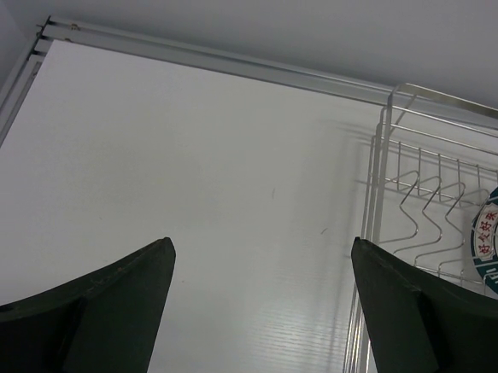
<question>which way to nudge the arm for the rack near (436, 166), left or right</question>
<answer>For the rack near (436, 166), it's right.</answer>
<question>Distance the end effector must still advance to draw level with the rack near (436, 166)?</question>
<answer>About 27.7 cm, forward only.</answer>
